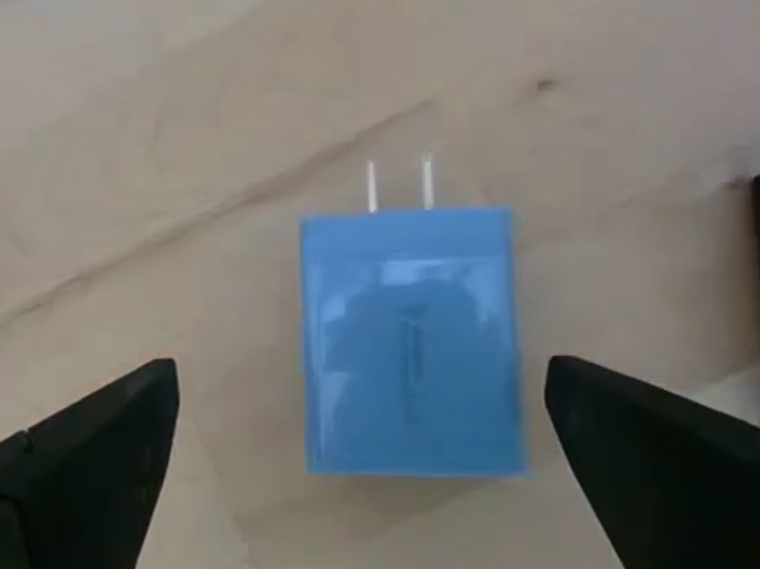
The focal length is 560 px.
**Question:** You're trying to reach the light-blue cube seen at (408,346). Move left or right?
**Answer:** right

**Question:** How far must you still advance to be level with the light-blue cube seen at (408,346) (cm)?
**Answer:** 0.8 cm

